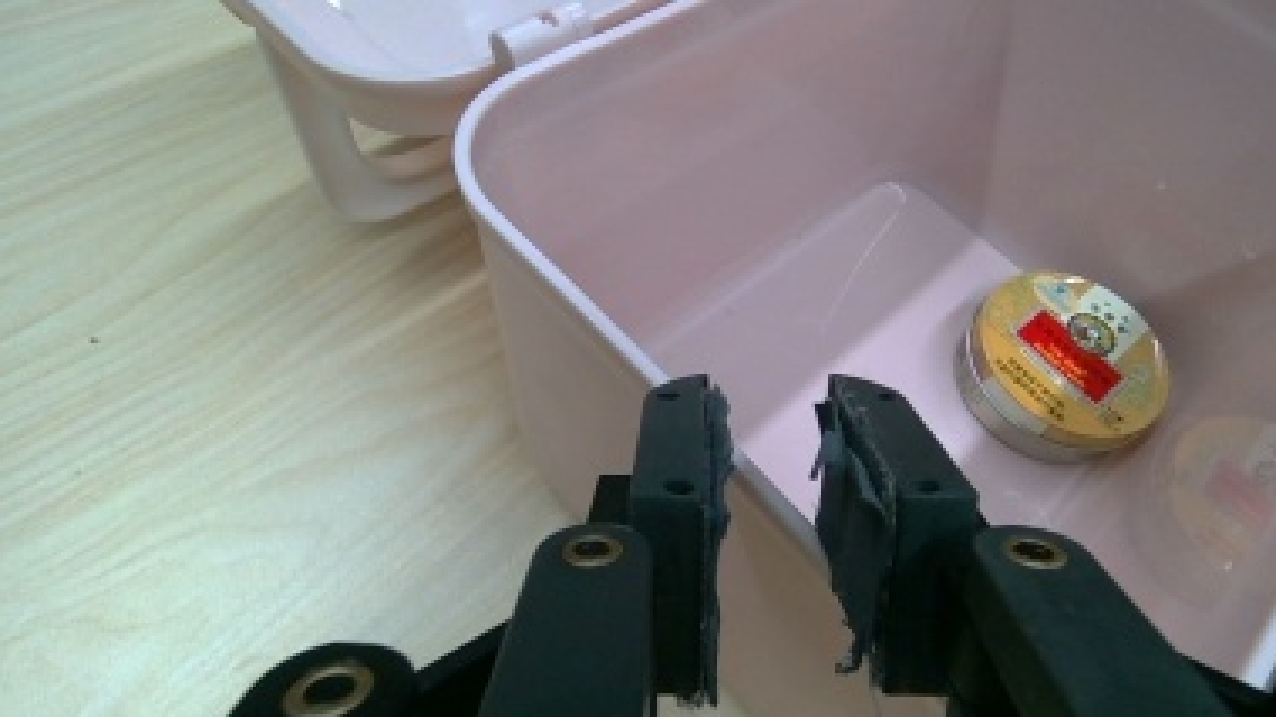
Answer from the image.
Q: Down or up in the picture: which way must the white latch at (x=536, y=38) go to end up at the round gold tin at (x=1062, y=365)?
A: Down
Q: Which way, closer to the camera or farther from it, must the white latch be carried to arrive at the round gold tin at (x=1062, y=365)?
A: Farther
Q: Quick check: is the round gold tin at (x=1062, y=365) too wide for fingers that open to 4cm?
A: Yes
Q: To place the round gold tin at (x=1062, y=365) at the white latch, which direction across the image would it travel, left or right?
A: Left
